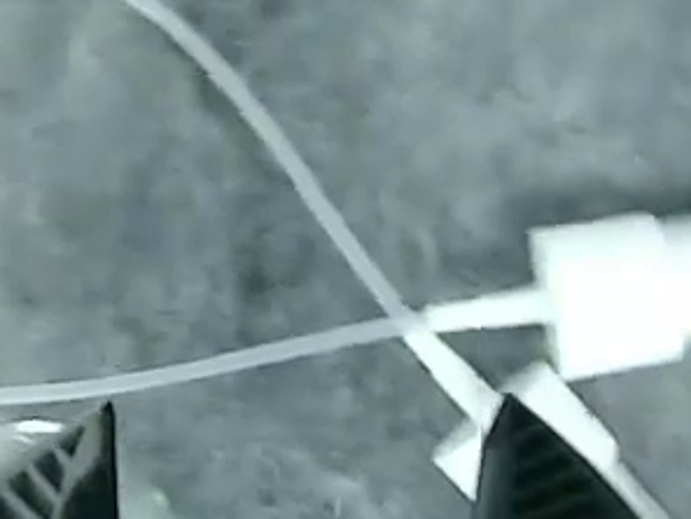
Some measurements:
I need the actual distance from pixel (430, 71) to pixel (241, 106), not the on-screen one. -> 31 mm
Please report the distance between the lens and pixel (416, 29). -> 170 mm
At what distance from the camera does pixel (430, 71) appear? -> 170 mm
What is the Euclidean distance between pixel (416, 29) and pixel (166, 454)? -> 84 mm
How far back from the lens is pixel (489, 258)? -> 170 mm
